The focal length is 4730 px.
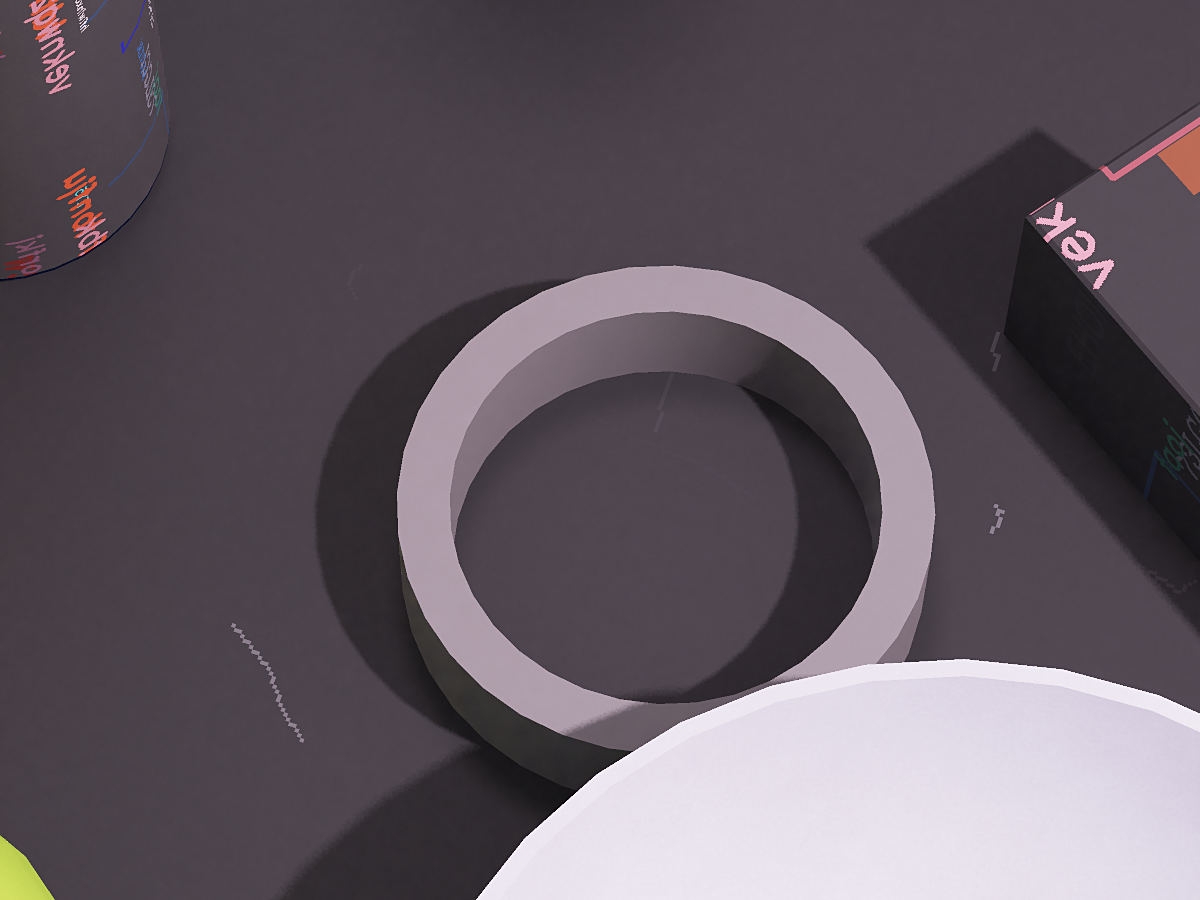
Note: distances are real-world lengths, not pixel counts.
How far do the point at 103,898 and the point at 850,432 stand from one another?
0.512 ft

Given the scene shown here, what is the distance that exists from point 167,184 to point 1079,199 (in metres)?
0.17

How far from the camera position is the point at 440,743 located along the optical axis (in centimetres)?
83.7

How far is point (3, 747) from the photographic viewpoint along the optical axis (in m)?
0.84

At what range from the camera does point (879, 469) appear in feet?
2.73

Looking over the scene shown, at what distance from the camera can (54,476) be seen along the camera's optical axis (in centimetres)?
85.9

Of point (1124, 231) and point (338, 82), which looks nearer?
point (1124, 231)

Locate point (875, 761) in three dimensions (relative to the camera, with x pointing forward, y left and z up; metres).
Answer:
(0.791, -0.046, -0.052)

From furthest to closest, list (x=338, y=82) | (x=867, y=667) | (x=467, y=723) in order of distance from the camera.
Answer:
(x=338, y=82) > (x=467, y=723) > (x=867, y=667)

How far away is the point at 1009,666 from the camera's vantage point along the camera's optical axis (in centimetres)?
78.0

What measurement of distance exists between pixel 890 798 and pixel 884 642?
0.113 ft

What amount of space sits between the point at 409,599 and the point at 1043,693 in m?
0.12

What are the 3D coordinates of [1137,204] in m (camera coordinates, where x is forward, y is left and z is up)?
(0.831, -0.094, 0.043)

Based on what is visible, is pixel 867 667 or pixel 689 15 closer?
pixel 867 667

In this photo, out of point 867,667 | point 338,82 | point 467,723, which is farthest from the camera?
point 338,82

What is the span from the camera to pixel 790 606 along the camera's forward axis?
848 millimetres

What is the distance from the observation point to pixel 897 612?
822 mm

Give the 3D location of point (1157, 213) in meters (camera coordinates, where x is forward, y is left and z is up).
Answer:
(0.830, -0.098, 0.042)

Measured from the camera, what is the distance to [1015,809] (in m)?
0.80

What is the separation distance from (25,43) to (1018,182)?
7.72 inches

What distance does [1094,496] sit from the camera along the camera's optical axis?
2.816 ft

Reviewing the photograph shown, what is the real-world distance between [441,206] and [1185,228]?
0.14 m
